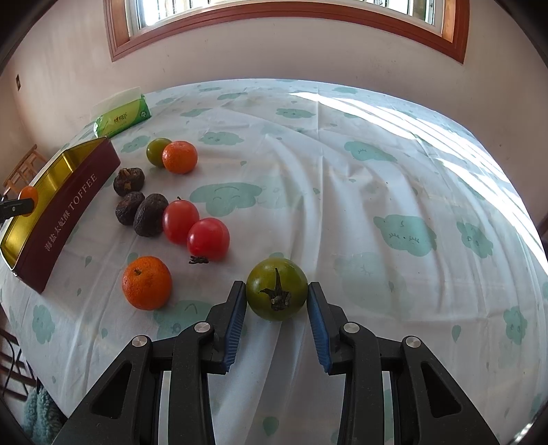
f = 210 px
lens-to-green tomato at (276, 289) distance: 0.102 metres
measured depth of the worktop at (377, 191): 0.195 metres
the spot at pixel (222, 60) distance from viewpoint: 0.630 metres
point-to-point distance the worktop at (377, 191)–the green tomato at (276, 289): 0.153 metres
closer to camera (the spot at pixel (295, 193) vs the spot at pixel (407, 385)): the spot at pixel (407, 385)
front-most of the spot at pixel (390, 182), the spot at pixel (348, 304): the spot at pixel (348, 304)
